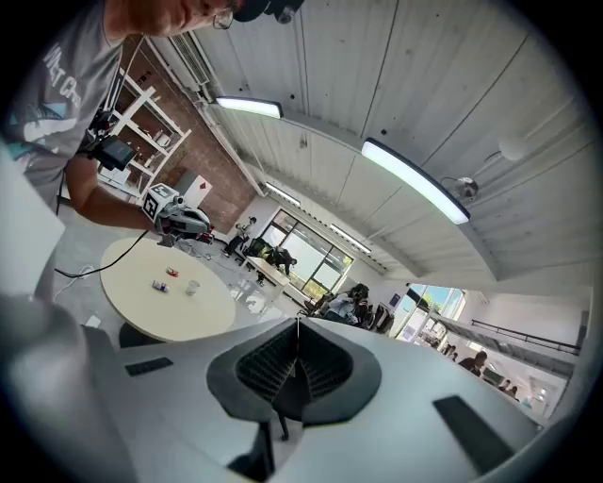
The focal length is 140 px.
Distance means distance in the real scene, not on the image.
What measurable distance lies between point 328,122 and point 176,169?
130.66 inches

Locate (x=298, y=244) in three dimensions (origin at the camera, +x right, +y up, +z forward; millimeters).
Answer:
(19, 80, 5123)

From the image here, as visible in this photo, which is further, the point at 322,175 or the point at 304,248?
the point at 304,248

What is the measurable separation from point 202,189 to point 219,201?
1.454 meters

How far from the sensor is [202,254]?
307.9cm

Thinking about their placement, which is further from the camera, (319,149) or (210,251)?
(210,251)

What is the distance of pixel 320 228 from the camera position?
4.912m

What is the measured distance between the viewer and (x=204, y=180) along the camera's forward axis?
2.805 meters

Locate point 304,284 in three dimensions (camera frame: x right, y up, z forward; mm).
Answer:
(253, -1322, 4932)

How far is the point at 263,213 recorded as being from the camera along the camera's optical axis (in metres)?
5.092

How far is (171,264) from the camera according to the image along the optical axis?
0.922 m

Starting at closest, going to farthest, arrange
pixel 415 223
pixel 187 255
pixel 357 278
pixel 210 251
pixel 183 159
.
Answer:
pixel 187 255 < pixel 415 223 < pixel 183 159 < pixel 210 251 < pixel 357 278

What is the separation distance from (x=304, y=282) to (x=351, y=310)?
2.836 metres

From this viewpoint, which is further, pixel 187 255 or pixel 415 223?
pixel 415 223

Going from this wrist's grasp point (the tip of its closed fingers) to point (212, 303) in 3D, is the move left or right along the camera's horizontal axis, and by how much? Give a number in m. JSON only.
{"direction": "left", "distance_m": 0.648}

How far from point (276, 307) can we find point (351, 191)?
10.726ft

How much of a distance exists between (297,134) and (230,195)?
11.316 feet

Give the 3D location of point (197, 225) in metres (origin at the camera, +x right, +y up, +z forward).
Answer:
(-0.262, 0.055, 0.326)

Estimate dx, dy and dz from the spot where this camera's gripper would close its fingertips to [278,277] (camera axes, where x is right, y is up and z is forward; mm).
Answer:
(-445, -670, 3177)

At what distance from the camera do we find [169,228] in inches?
11.91

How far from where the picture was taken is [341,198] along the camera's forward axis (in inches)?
116.99

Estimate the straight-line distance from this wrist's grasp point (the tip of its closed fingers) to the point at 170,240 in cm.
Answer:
41.1

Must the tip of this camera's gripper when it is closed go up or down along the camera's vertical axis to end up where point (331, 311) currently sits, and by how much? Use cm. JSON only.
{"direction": "down", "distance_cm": 102.2}

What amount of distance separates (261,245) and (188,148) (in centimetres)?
354.6

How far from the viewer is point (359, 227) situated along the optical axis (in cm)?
328.0

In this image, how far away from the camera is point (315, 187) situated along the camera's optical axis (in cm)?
335.2

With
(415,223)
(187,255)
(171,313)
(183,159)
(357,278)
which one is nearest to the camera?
(171,313)
